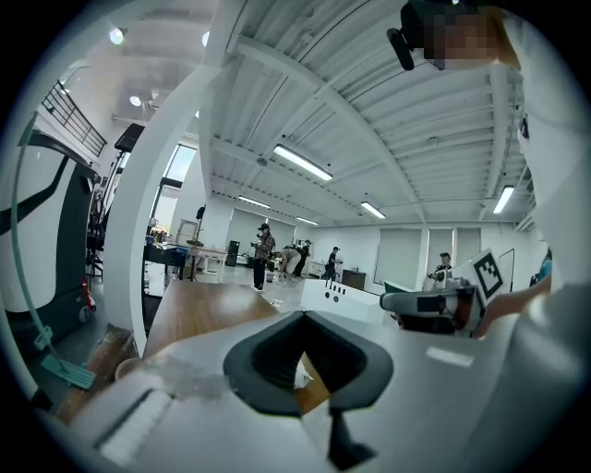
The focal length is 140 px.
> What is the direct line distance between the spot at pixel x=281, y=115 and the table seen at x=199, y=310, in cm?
approx. 237.3 cm
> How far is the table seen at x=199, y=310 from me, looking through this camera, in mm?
approx. 532 mm
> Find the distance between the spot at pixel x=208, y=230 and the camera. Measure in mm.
approx. 4652 mm
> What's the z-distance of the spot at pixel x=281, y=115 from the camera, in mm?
approx. 1584 mm
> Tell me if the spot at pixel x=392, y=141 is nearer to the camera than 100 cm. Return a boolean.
false
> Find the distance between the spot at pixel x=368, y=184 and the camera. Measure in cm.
approx. 289.5 cm
